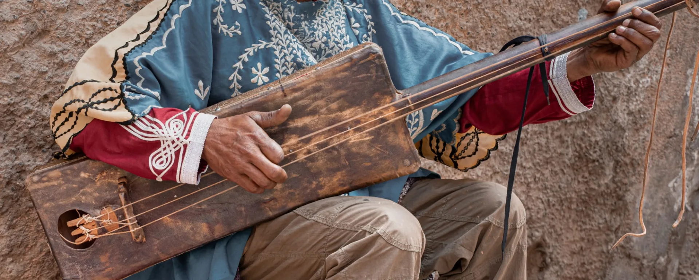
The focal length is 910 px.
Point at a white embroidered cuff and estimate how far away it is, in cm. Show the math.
Location: (195, 149)
Edge pixels: (186, 183), (203, 114)
Apparent span = sqrt((203 - 186)**2 + (183 - 114)**2) = 71 px
Physical span ~ 10.0 cm
Depth = focal length * physical span / apparent span = 910 * 10.0 / 71 = 128.2 cm
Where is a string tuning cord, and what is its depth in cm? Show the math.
Location: (516, 143)
Edge pixels: (504, 257), (540, 36)
Apparent span = sqrt((540 - 504)**2 + (257 - 36)**2) = 224 px
Physical span ~ 36.1 cm
Depth = focal length * physical span / apparent span = 910 * 36.1 / 224 = 146.7 cm
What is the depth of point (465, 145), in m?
1.628
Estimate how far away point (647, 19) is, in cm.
138.6
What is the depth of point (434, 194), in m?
1.582
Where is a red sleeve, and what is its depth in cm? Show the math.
Location: (150, 144)
Edge pixels: (70, 143), (203, 146)
Apparent span = sqrt((203 - 70)**2 + (146 - 143)**2) = 133 px
Physical span ~ 18.9 cm
Depth = focal length * physical span / apparent span = 910 * 18.9 / 133 = 129.3 cm
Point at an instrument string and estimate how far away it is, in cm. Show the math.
Location: (651, 138)
Edge pixels: (618, 245), (674, 14)
Apparent span = sqrt((674 - 618)**2 + (245 - 14)**2) = 238 px
Physical span ~ 39.3 cm
Depth = focal length * physical span / apparent span = 910 * 39.3 / 238 = 150.3 cm
